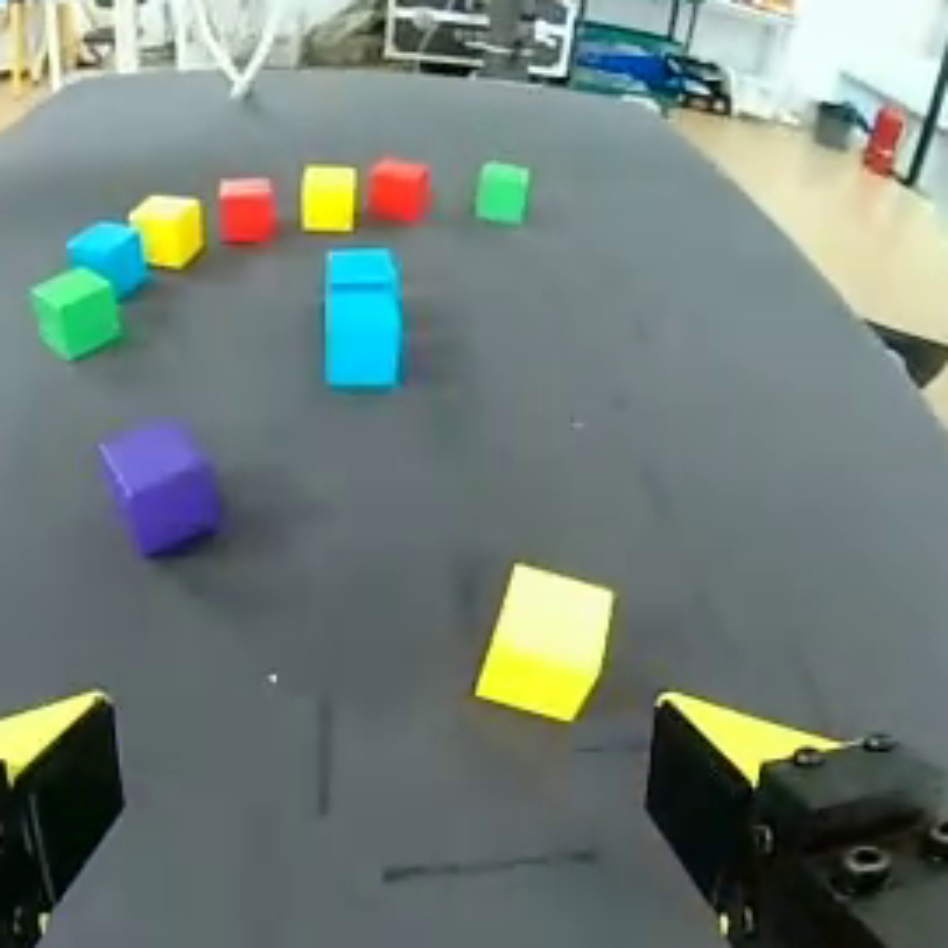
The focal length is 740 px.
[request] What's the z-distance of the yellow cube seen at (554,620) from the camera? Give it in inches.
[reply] 7.7 inches
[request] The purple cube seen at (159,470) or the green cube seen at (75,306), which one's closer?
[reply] the purple cube
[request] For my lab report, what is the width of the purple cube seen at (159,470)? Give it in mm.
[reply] 30 millimetres
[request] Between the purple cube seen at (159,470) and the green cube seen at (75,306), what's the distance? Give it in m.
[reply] 0.126 metres
